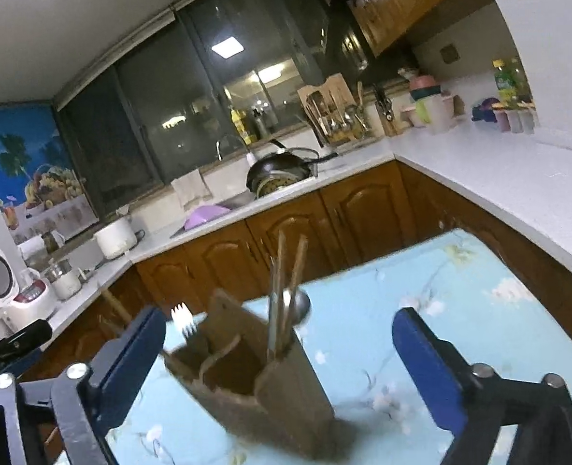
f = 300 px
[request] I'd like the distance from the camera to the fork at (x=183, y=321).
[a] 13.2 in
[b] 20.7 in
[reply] a
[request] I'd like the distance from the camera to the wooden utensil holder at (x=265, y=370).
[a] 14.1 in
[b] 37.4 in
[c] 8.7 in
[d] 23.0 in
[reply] c
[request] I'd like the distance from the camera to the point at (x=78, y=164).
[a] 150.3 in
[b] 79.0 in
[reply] b
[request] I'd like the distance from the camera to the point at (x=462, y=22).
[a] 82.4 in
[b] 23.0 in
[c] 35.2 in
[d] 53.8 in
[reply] c
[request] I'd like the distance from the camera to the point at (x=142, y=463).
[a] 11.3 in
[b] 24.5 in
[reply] a
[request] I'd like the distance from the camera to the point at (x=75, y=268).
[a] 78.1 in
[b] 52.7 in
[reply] b
